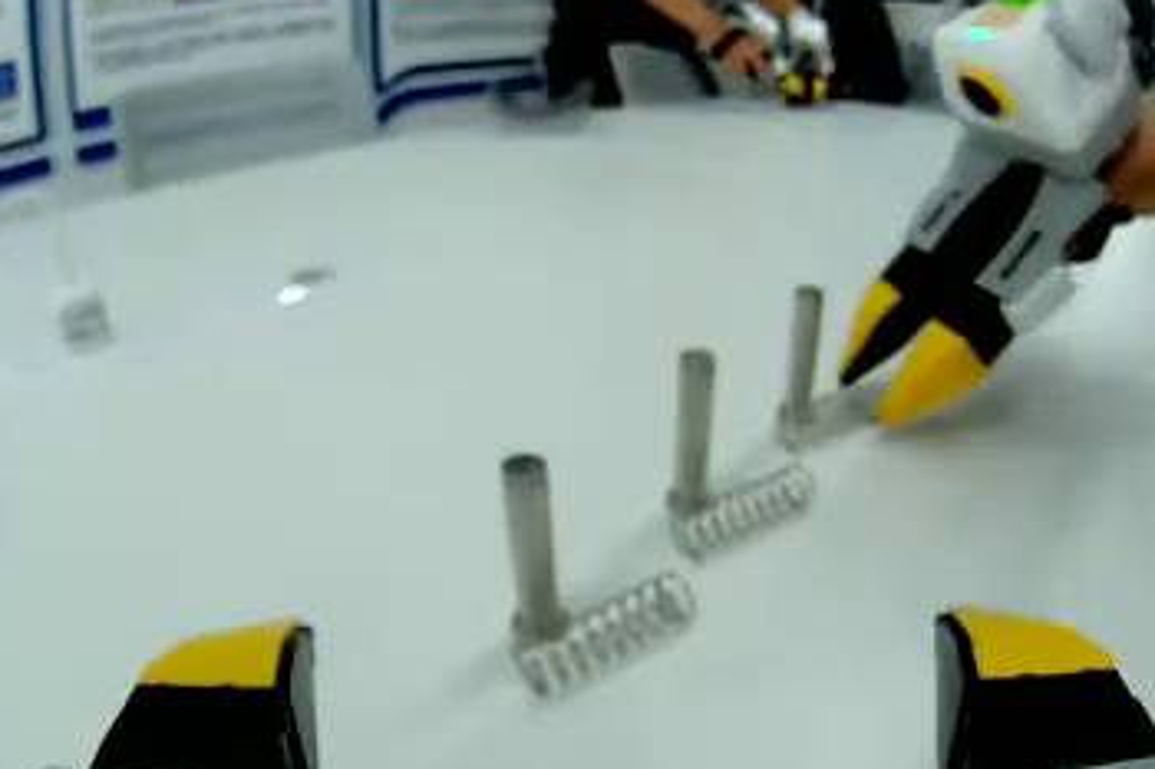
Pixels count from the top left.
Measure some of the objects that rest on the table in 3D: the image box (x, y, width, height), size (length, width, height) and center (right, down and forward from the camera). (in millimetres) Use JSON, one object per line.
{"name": "metal rod", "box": [502, 452, 69, 188], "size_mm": [12, 7, 59], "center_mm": [-11, 48, 183]}

